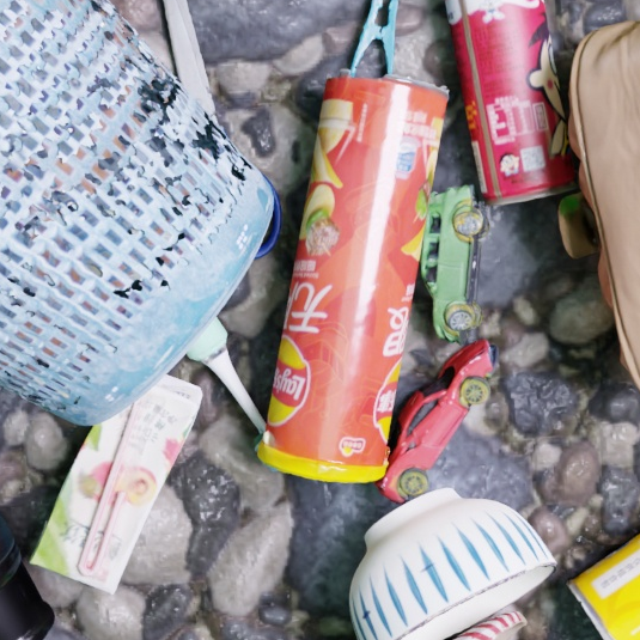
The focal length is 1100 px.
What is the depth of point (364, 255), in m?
0.57
